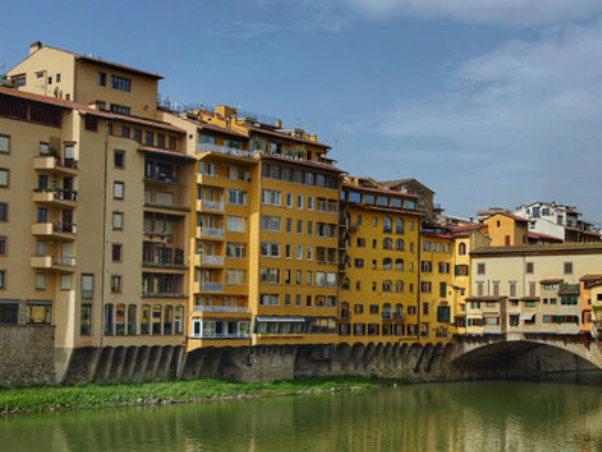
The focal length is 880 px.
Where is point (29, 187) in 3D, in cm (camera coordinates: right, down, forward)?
(-1811, -251, 5961)

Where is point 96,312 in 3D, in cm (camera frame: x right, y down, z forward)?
(-1410, 601, 6099)

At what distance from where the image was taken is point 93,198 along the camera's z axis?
61.6 meters

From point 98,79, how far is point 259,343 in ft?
76.4

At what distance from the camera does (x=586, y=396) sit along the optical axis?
7316 cm

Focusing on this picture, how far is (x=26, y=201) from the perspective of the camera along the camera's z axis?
59383 mm

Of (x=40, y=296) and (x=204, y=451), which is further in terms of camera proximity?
(x=40, y=296)

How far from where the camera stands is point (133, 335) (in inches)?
2472

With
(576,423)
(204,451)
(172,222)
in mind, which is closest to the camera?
(204,451)

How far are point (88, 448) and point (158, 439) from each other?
429 centimetres

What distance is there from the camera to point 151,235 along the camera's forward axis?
215 ft

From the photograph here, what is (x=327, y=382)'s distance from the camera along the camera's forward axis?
2877 inches

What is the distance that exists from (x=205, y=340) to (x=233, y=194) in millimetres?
11744

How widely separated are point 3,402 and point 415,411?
27.8 meters

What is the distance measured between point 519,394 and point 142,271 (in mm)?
33821

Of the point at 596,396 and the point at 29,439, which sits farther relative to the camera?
the point at 596,396

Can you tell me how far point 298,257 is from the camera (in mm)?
72400

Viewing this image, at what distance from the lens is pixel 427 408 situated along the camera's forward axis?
2524 inches

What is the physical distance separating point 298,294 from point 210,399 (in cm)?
1298

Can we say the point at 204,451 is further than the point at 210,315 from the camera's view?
No

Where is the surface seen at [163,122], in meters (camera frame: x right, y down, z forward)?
(-10.61, -7.96, 68.74)

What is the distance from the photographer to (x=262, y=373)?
70102 mm

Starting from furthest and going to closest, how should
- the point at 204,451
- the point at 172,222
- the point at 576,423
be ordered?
the point at 172,222, the point at 576,423, the point at 204,451
